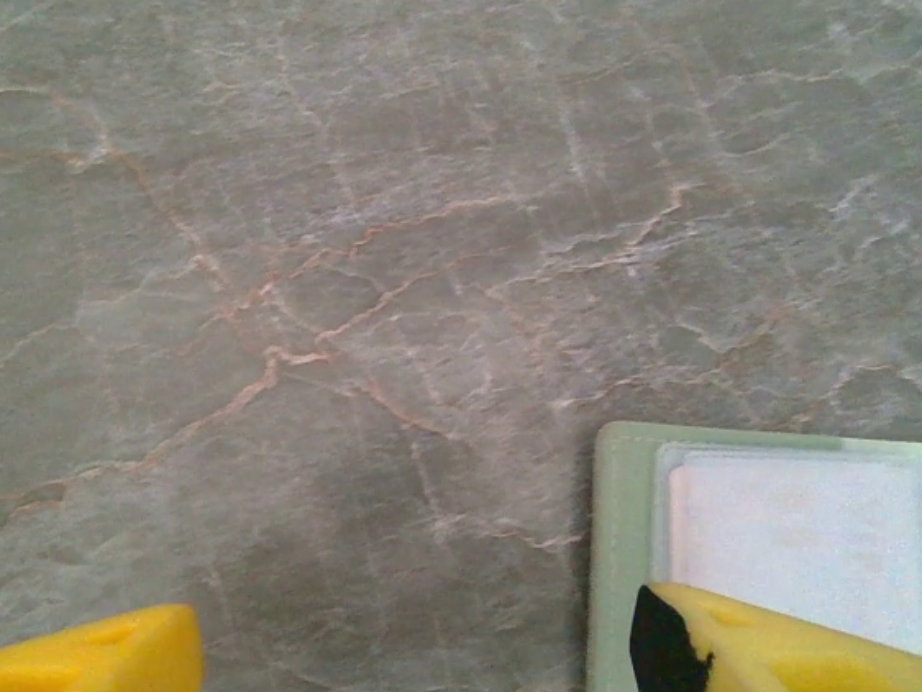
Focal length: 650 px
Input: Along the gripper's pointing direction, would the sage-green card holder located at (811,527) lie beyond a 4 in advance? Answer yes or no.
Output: No.
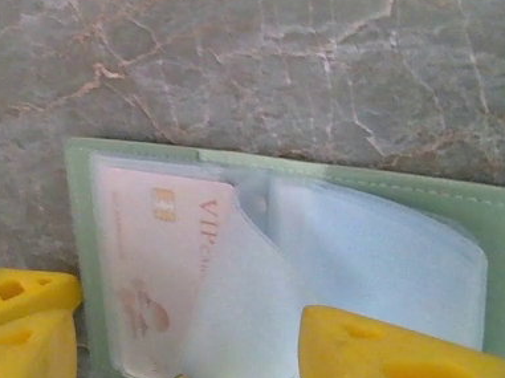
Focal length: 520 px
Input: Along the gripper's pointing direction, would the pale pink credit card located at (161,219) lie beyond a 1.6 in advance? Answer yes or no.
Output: Yes.
